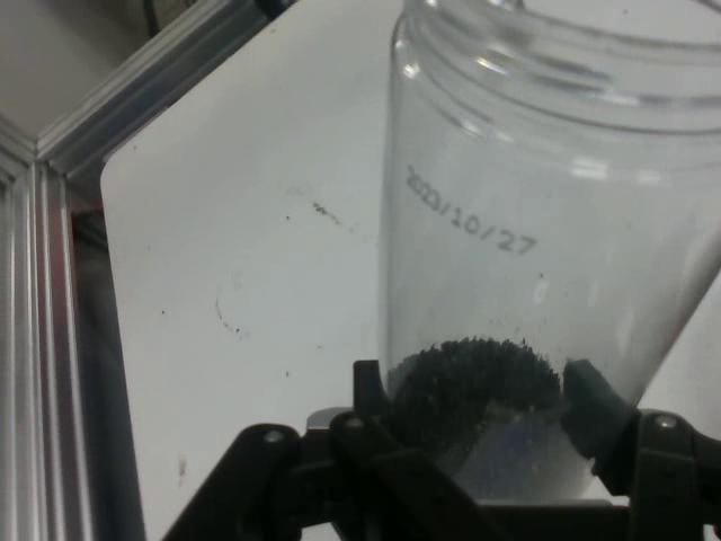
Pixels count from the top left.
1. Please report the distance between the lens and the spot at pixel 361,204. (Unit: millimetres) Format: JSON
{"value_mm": 521}
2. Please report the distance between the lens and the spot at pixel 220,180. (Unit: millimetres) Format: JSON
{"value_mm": 634}
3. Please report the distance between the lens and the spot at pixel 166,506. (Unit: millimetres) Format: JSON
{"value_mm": 485}
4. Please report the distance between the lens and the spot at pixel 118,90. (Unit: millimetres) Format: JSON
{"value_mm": 932}
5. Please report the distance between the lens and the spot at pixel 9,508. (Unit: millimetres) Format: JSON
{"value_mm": 620}
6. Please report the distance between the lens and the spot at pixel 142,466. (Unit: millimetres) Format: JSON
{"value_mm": 516}
